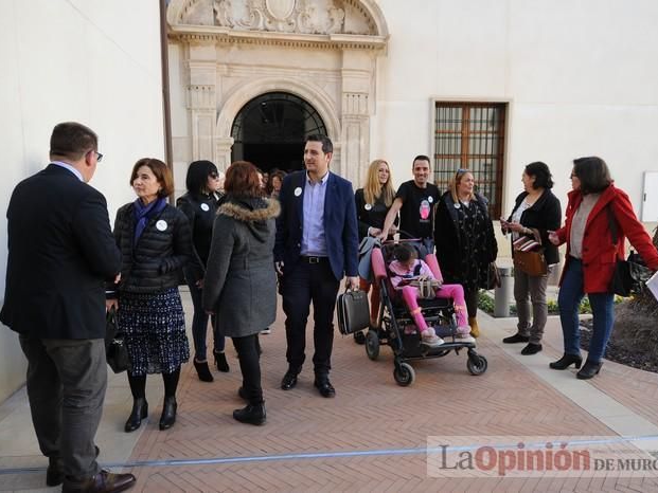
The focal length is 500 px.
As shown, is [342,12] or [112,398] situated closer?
[112,398]

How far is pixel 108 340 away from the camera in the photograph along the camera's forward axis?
2975 millimetres

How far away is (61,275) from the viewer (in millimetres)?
2396

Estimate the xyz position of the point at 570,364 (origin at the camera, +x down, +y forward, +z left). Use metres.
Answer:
(1.08, 4.54, -2.22)

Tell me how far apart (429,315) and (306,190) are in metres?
1.68

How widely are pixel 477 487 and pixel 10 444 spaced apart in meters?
2.97

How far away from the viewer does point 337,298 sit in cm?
443

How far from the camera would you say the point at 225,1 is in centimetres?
996

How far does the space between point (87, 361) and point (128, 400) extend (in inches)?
63.6

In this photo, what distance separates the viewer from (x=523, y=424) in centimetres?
353

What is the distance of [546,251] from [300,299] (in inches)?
102

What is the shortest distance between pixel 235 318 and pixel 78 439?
114cm

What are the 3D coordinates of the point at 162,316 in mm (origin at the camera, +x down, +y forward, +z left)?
(470, 3321, 1109)

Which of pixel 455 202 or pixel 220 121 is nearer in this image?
pixel 455 202

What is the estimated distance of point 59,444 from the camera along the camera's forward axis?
263 centimetres

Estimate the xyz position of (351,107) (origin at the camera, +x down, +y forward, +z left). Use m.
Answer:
(-2.95, 10.52, -0.47)

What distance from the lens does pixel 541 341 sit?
5.42 metres

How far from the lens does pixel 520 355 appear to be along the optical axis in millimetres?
4923

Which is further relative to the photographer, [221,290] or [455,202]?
[455,202]

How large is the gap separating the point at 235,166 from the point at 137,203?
2.27 feet

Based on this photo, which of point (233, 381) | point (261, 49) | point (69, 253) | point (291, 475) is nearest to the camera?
point (69, 253)

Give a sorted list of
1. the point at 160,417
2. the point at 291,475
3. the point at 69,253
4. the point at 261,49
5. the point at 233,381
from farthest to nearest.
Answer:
the point at 261,49
the point at 233,381
the point at 160,417
the point at 291,475
the point at 69,253

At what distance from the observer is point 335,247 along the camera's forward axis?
12.6 ft
